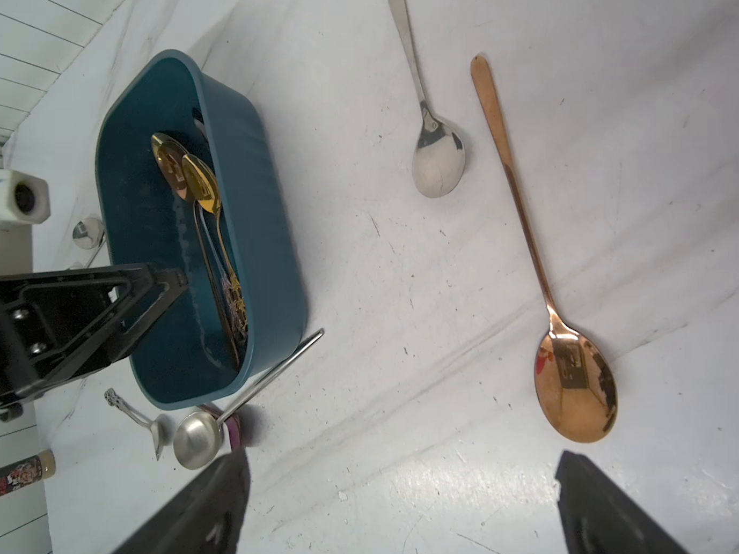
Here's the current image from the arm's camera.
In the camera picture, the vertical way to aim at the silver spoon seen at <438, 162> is up.
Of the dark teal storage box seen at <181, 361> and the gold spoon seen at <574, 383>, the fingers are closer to the gold spoon.
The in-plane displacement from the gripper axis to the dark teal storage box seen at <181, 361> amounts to 8.0 inches to the left and 5.1 inches down.
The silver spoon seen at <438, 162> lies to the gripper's right.
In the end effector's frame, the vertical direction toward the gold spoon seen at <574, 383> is down.
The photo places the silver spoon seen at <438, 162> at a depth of 8.8 inches.
